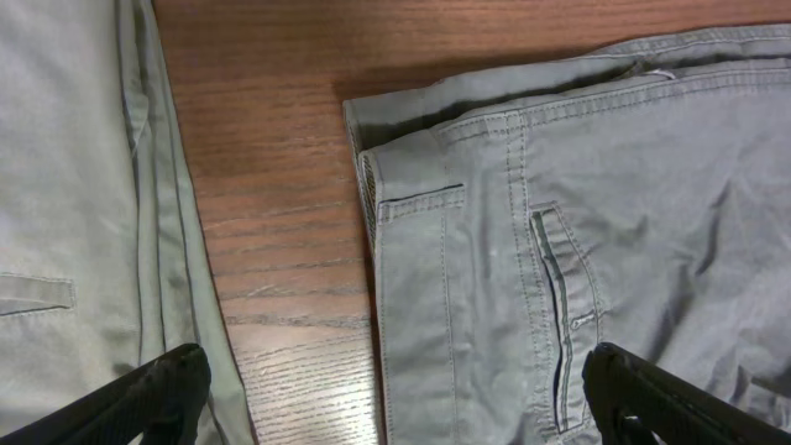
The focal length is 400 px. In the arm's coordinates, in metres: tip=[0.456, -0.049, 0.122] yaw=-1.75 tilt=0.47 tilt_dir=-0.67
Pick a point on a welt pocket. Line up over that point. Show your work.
Welt pocket: pixel (31, 294)
Where the gripper would land: (342, 274)
Gap right in the picture ≈ -0.134 m
Gap up in the picture ≈ -0.001 m
Picture right, in the arm's axes = (cos(yaw), sin(yaw)) = (cos(-1.75), sin(-1.75)) = (-0.178, -0.984)
Picture up, in the arm's axes = (-sin(yaw), cos(yaw)) = (0.984, -0.178)
Move = gap right * picture right + gap up * picture up = -0.134 * (-0.178, -0.984) + (-0.001) * (0.984, -0.178) = (0.023, 0.132) m
New position = tip + move = (0.456, -0.049) + (0.023, 0.132) = (0.479, 0.083) m
Length of the move = sqrt(0.023^2 + 0.132^2) = 0.134 m
Lined up to begin with (within 0.02 m)? 0.134 >= 0.02, so no
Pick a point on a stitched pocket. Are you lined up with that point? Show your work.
Stitched pocket: pixel (570, 278)
Where the gripper would land: (342, 274)
Gap right in the picture ≈ 0.124 m
Gap up in the picture ≈ -0.003 m
Picture right, in the arm's axes = (cos(yaw), sin(yaw)) = (cos(-1.75), sin(-1.75)) = (-0.178, -0.984)
Picture up, in the arm's axes = (-sin(yaw), cos(yaw)) = (0.984, -0.178)
Move = gap right * picture right + gap up * picture up = 0.124 * (-0.178, -0.984) + (-0.003) * (0.984, -0.178) = (-0.025, -0.121) m
New position = tip + move = (0.456, -0.049) + (-0.025, -0.121) = (0.431, -0.170) m
Length of the move = sqrt((-0.025)^2 + (-0.121)^2) = 0.124 m
Lined up (within 0.02 m)? 0.124 >= 0.02, so no
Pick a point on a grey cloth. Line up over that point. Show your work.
Grey cloth: pixel (575, 179)
Where the gripper would land: (342, 274)
Gap right in the picture ≈ 0.128 m
Gap up in the picture ≈ 0.053 m
Picture right, in the arm's axes = (cos(yaw), sin(yaw)) = (cos(-1.75), sin(-1.75)) = (-0.178, -0.984)
Picture up, in the arm's axes = (-sin(yaw), cos(yaw)) = (0.984, -0.178)
Move = gap right * picture right + gap up * picture up = 0.128 * (-0.178, -0.984) + 0.053 * (0.984, -0.178) = (0.029, -0.135) m
New position = tip + move = (0.456, -0.049) + (0.029, -0.135) = (0.485, -0.184) m
Length of the move = sqrt(0.029^2 + (-0.135)^2) = 0.138 m
Lined up to begin with (within 0.02 m)? 0.138 >= 0.02, so no
